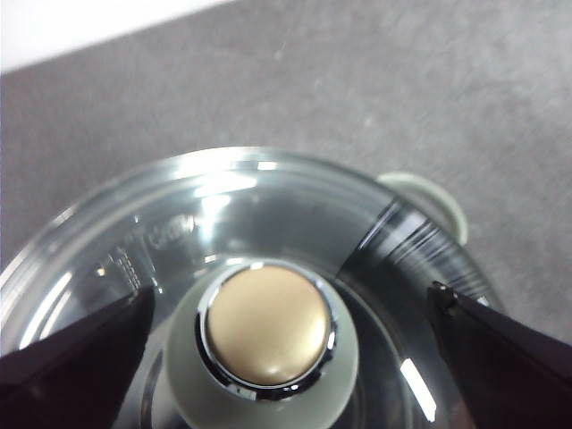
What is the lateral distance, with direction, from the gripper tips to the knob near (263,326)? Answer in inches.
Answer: 0.4 inches to the left
